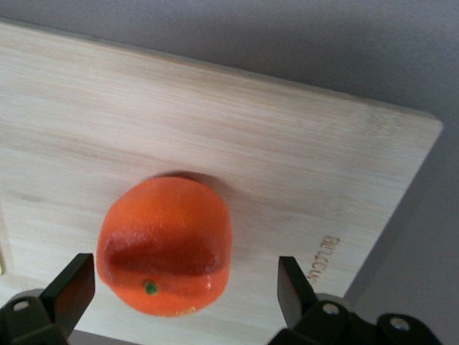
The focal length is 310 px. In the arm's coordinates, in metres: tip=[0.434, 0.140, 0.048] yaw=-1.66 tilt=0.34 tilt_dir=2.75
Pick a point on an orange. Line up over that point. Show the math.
Orange: at (165, 245)
Where the gripper would land: (186, 273)
Error right in the image ≈ -0.007 m
Error up in the image ≈ 0.026 m
Image right, in the arm's axes = (cos(yaw), sin(yaw)) = (cos(-1.66), sin(-1.66)) = (-0.089, -0.996)
Image up, in the arm's axes = (-sin(yaw), cos(yaw)) = (0.996, -0.089)
Move = error right × image right + error up × image up = -0.007 × (-0.089, -0.996) + 0.026 × (0.996, -0.089) = (0.027, 0.005) m
Target = tip + move = (0.434, 0.140) + (0.027, 0.005) = (0.461, 0.145) m
Length of the move = √(0.027² + 0.005²) = 0.027 m
Lined up to begin with (within 0.02 m)? 0.027 ≥ 0.02, so no
